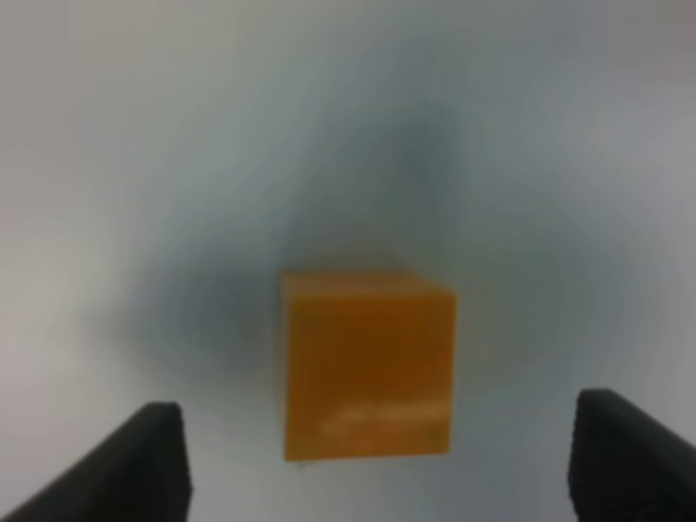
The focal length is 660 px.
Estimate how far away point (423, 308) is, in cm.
15.3
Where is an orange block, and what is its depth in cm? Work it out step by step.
Pixel: (368, 342)
Edges: (286, 366), (451, 362)
Size in pixels = sqrt((451 - 286)^2 + (366 - 362)^2) = 165 px
Real size: about 4.0 cm
Depth = focal length * real size / size in pixels = 660 * 4.0 / 165 = 16.0 cm
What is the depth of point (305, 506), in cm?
19.7
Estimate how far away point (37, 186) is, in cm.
17.6
